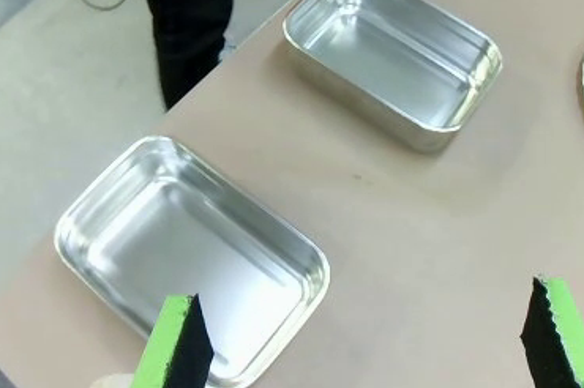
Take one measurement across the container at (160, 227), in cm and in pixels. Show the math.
Physical span ≈ 13.0 cm
Edges: (134, 327), (245, 196)
Span in the image = sqrt((245 - 134)^2 + (327 - 196)^2) = 172 px
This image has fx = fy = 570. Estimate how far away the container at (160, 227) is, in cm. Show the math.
Distance from the camera = focal length * physical span / span in the image = 570 * 13.0 / 172 = 43.1 cm
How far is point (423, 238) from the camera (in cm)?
47.4
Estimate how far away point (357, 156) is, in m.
0.505
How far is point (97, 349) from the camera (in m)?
0.397
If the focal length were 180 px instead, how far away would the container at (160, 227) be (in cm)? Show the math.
Distance from the camera = focal length * physical span / span in the image = 180 * 13.0 / 172 = 13.6 cm
